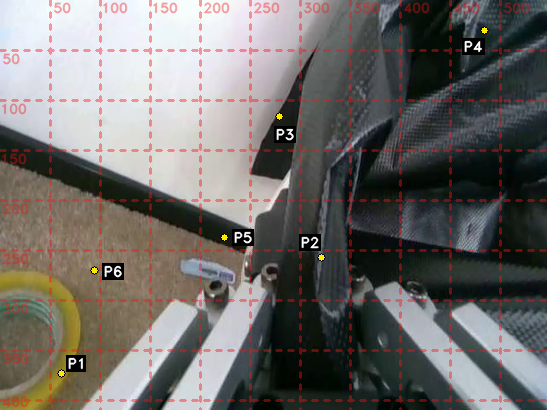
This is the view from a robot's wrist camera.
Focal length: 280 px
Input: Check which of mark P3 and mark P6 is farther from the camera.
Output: mark P6
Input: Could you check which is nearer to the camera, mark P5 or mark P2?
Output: mark P2
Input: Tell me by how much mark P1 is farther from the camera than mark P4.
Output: 18 cm
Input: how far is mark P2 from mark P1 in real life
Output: 36 cm
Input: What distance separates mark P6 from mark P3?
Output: 32 cm
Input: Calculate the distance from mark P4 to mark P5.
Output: 47 cm
